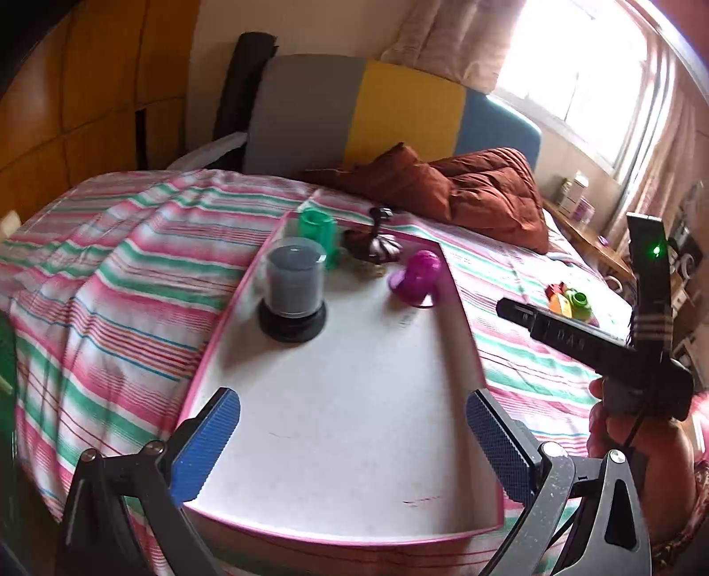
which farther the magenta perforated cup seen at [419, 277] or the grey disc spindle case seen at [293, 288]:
the magenta perforated cup
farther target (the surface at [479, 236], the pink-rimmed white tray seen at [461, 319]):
the surface at [479, 236]
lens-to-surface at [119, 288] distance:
0.210 metres
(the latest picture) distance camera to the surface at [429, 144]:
0.807 metres
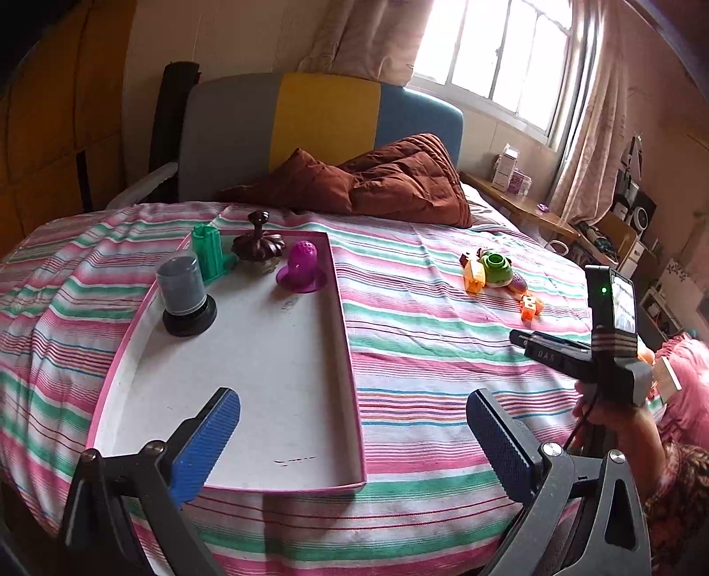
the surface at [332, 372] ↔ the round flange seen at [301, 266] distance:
0.124 metres
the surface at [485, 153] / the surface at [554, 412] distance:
1.480 metres
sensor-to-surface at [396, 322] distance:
0.288 metres
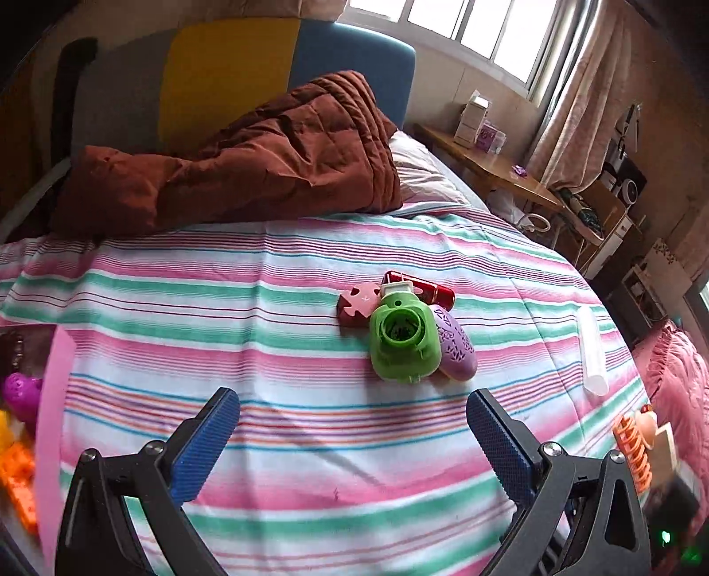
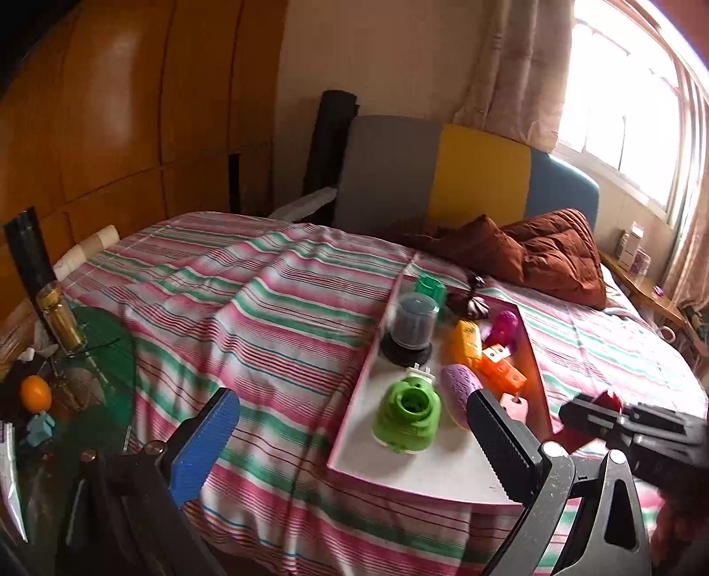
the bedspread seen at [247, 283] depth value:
0.374 metres
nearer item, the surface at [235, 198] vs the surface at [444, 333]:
the surface at [444, 333]
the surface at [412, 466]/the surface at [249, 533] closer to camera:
the surface at [249, 533]
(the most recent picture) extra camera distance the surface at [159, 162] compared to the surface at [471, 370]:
0.390 metres
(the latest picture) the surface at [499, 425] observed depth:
0.080 metres
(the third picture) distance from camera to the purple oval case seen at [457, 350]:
0.207 metres
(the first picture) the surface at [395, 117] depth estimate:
0.764 metres
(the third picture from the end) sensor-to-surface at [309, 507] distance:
0.137 metres
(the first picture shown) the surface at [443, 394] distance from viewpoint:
0.198 metres
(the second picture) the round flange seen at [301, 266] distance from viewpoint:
0.286 metres
